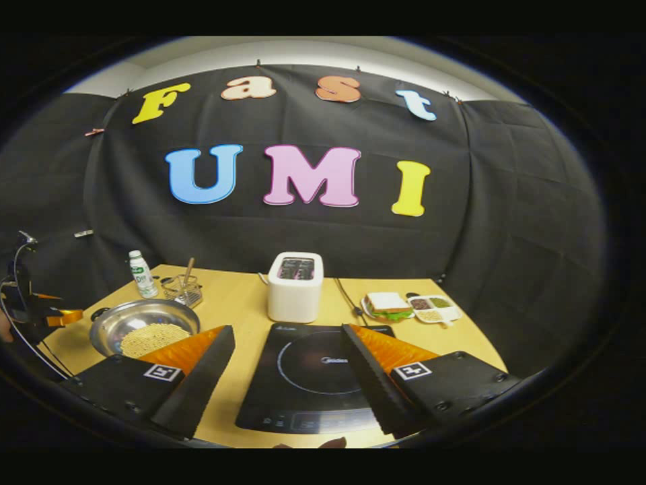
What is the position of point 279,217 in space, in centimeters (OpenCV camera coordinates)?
(-16.1, -11.0, 75.7)

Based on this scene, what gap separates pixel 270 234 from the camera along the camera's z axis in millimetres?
775

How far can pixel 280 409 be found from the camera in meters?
0.178

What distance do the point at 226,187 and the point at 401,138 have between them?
75.6 cm

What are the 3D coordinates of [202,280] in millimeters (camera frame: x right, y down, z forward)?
(-428, 150, 626)

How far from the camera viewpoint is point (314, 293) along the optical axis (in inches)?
16.72

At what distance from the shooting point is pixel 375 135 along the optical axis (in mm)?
675

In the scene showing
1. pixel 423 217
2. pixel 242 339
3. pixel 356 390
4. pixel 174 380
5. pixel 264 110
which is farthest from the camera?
pixel 423 217

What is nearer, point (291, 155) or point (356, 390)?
point (356, 390)

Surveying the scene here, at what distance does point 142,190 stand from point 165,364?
0.954 meters

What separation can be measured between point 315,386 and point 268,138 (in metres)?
0.827

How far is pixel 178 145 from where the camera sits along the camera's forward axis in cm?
59.0

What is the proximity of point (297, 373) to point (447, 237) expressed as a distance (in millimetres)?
934

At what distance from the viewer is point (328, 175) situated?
0.718 m

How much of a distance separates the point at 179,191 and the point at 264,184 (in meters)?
0.375

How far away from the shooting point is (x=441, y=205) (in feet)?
2.630

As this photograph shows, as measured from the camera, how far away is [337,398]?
212mm

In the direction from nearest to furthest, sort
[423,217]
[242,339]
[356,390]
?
[356,390] → [242,339] → [423,217]

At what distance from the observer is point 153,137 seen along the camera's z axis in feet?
1.652

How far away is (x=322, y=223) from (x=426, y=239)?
0.495 meters

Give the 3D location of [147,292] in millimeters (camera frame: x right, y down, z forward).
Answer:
(-530, 163, 425)

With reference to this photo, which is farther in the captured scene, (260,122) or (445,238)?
(445,238)

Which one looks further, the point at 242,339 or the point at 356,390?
the point at 242,339
